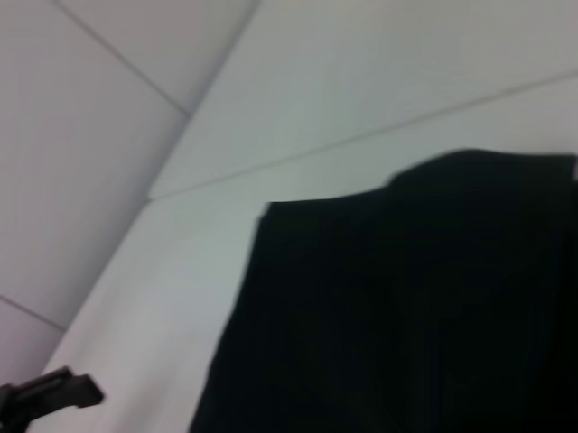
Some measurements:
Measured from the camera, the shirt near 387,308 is 34.1 cm away.
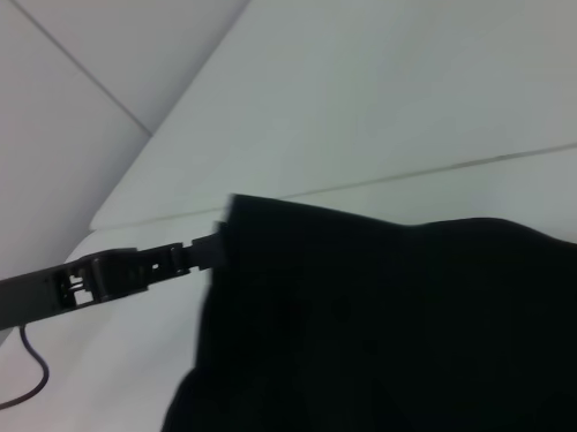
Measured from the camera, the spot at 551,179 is 39.9 cm away.
